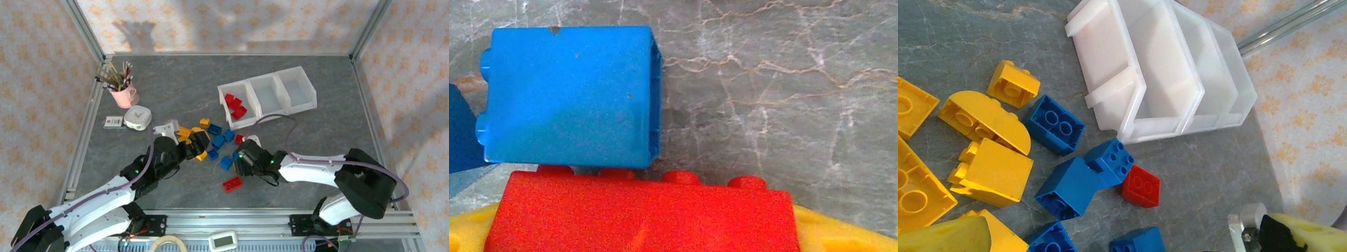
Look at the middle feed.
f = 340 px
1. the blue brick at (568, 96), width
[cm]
4.2
